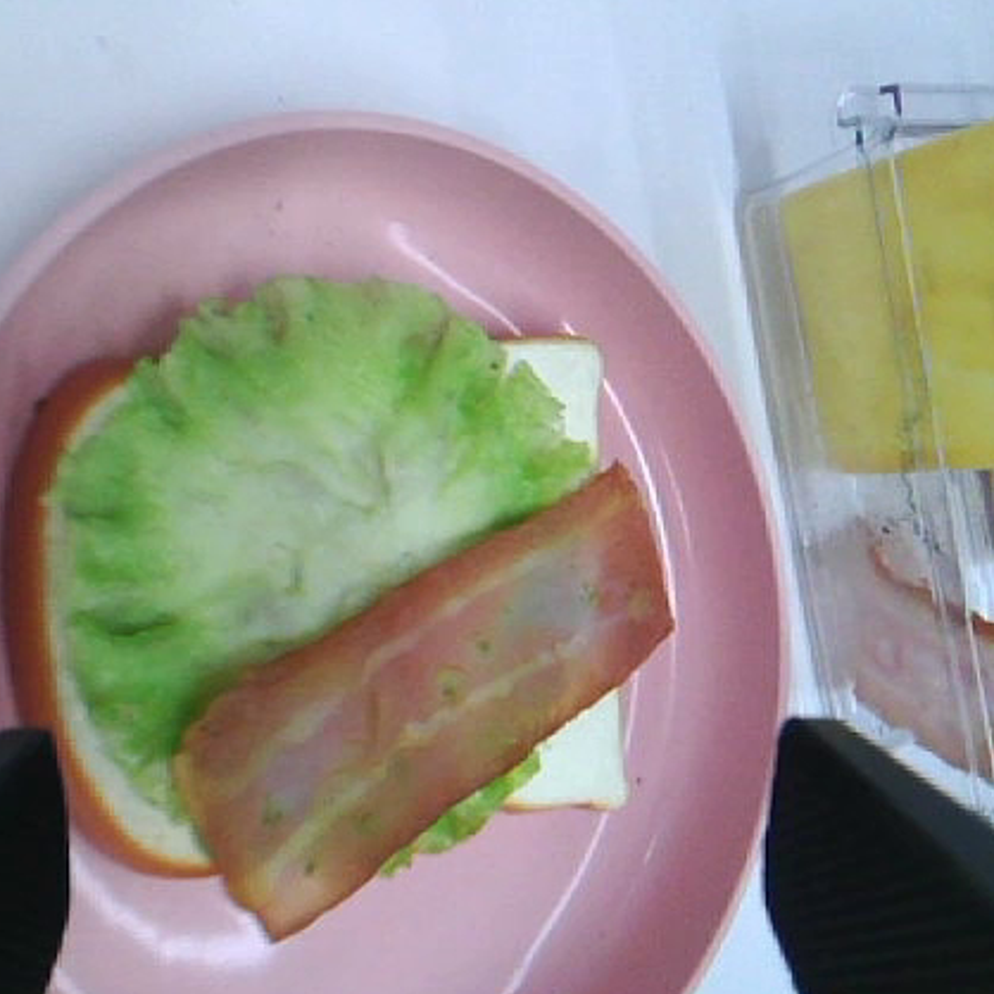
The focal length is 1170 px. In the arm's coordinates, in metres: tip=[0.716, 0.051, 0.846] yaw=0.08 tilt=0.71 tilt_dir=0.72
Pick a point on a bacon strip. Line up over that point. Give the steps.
Bacon strip: pixel (341, 745)
Going straight down, the gripper lands at: (89, 699)
Error right in the picture ≈ 0.046 m
Error up in the picture ≈ -0.011 m
Picture right, in the arm's axes = (cos(yaw), sin(yaw)) = (cos(0.08), sin(0.08)) = (0.997, 0.080)
Picture up, in the arm's axes = (-sin(yaw), cos(yaw)) = (-0.080, 0.997)
Move = error right × picture right + error up × picture up = 0.046 × (0.997, 0.080) + (-0.011) × (-0.080, 0.997) = (0.047, -0.007) m
New position = tip + move = (0.716, 0.051) + (0.047, -0.007) = (0.763, 0.044) m
Length of the move = √(0.047² + (-0.007)²) = 0.048 m
Already lined up (within 0.02 m)? 0.048 ≥ 0.02, so no
